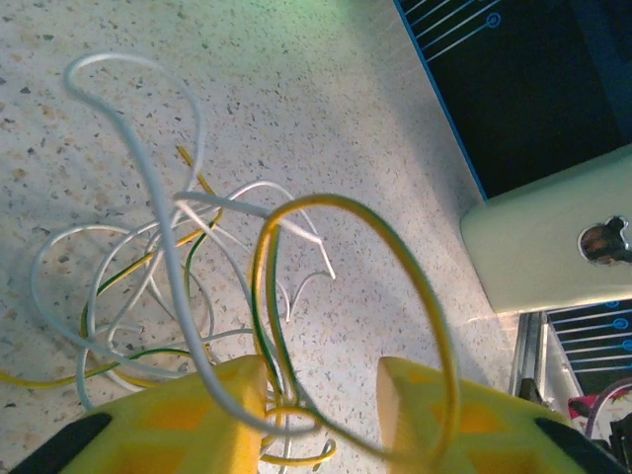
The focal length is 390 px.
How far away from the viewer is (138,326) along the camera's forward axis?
131mm

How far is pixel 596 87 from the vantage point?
47.1 cm

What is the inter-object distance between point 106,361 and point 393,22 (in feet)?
1.591

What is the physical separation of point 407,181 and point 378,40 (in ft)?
0.552

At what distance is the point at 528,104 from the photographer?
1.682ft

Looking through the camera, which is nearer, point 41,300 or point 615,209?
point 41,300

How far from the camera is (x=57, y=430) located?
106 millimetres

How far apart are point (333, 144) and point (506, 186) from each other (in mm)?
399

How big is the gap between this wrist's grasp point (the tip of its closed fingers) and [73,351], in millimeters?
78

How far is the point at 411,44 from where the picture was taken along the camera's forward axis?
1.622ft

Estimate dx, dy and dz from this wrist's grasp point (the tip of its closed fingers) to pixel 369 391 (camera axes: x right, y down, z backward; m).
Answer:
(0.029, 0.052, -0.121)

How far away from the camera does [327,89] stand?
0.287m

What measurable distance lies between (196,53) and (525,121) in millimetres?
483

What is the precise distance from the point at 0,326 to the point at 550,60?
0.596 m

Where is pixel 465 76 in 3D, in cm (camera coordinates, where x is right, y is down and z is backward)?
(21.2, -22.6, -54.0)

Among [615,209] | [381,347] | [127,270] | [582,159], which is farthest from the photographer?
[582,159]

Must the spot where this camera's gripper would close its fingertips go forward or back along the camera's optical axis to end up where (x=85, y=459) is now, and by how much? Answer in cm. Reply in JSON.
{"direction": "back", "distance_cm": 4.0}

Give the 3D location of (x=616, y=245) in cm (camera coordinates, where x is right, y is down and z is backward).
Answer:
(26.4, 0.8, -33.3)

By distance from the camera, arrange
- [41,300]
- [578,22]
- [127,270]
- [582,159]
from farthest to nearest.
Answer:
[582,159] > [578,22] > [127,270] > [41,300]

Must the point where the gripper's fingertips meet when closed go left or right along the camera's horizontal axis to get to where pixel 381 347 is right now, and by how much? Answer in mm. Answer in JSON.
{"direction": "right", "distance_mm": 39}

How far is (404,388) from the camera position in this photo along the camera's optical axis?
7.4cm

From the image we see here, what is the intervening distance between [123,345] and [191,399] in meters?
0.069

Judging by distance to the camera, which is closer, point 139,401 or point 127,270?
point 139,401

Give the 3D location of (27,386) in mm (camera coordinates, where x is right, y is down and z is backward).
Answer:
(-79, 41, -104)

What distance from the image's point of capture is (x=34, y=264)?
0.113 m

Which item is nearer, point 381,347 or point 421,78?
point 381,347

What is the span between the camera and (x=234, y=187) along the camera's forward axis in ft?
0.608
